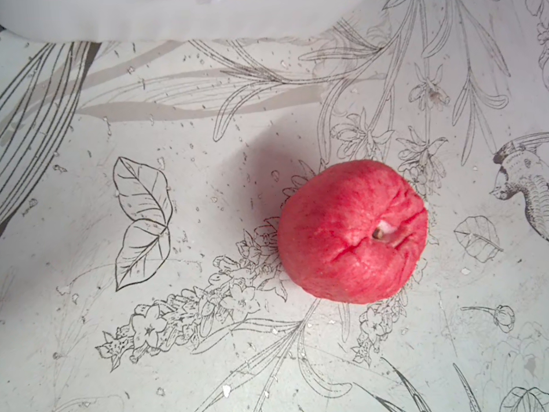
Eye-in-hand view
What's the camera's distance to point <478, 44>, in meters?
0.347m
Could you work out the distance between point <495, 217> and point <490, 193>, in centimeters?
1.8cm
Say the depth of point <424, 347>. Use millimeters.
275mm
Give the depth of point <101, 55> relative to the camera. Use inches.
8.2in
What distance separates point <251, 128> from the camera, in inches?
9.5in
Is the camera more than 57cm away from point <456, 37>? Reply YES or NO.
NO
